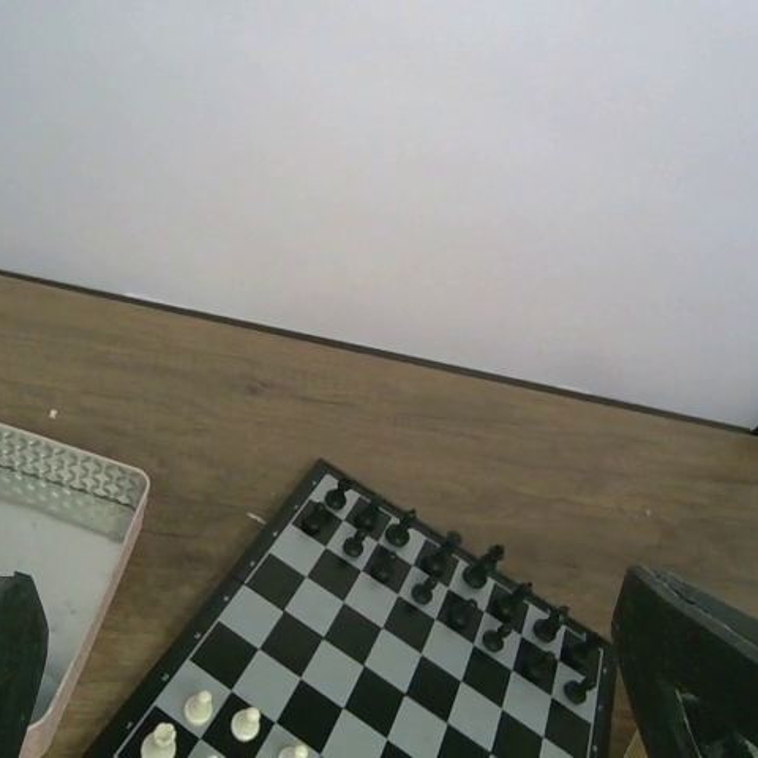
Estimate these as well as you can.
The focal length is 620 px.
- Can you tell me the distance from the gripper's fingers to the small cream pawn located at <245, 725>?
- approximately 30.0 cm
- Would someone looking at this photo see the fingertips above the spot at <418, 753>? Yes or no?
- yes
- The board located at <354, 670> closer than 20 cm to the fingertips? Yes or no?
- no
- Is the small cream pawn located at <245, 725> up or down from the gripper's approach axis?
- down
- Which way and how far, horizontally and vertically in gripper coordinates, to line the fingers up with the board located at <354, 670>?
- right: 1.7 cm, down: 26.5 cm
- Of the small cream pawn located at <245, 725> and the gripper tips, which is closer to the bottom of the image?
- the small cream pawn located at <245, 725>
